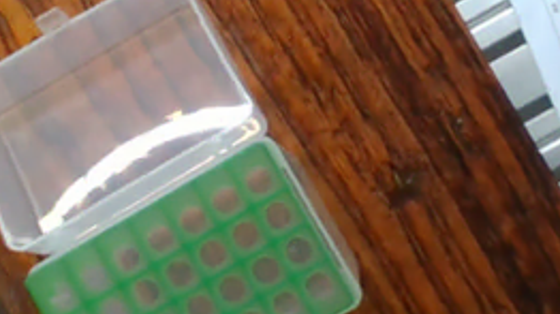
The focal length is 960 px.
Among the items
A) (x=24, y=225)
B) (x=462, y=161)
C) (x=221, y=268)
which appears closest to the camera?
(x=221, y=268)

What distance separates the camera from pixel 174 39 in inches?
19.93

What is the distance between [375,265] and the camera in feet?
1.803

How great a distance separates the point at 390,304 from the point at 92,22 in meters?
0.226

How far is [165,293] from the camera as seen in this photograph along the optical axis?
0.424 meters

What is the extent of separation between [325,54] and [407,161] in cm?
7.7

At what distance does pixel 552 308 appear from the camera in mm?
537

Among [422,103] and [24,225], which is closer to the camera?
[24,225]

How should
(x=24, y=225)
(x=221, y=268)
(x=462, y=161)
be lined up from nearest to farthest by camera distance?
1. (x=221, y=268)
2. (x=24, y=225)
3. (x=462, y=161)

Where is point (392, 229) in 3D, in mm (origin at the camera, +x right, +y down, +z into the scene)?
(64, 42, 549)

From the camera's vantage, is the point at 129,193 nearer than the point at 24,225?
Yes

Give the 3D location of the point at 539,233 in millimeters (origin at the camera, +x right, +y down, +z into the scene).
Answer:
(148, 44, 539)

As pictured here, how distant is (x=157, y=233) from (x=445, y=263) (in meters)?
0.193

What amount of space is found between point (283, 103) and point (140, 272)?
6.56 inches

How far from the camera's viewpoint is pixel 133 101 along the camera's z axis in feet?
1.715

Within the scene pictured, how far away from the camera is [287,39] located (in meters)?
0.557

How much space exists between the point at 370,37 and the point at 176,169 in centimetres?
16.7

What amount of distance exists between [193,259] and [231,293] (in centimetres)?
2.2

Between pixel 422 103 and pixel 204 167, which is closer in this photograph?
pixel 204 167

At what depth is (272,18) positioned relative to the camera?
1.831ft

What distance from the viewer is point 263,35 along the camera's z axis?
1.833 feet

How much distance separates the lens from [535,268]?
21.21 inches

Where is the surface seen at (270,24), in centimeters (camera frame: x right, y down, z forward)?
(-0.5, -7.6, 55.8)
